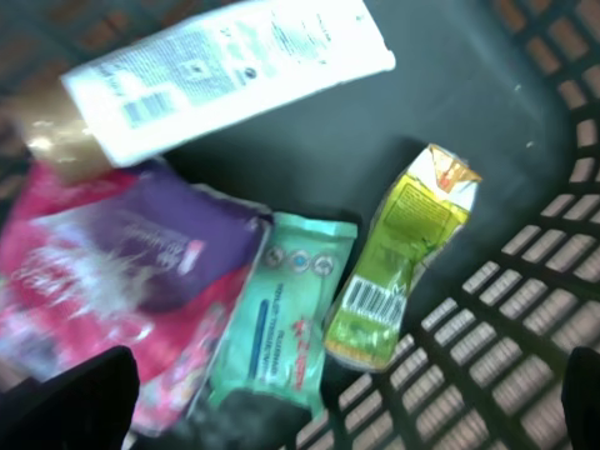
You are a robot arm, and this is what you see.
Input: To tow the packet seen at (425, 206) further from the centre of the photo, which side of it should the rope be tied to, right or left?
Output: right
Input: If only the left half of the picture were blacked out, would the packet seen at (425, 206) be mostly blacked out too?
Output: no
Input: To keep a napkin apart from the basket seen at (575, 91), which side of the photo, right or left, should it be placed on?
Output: left
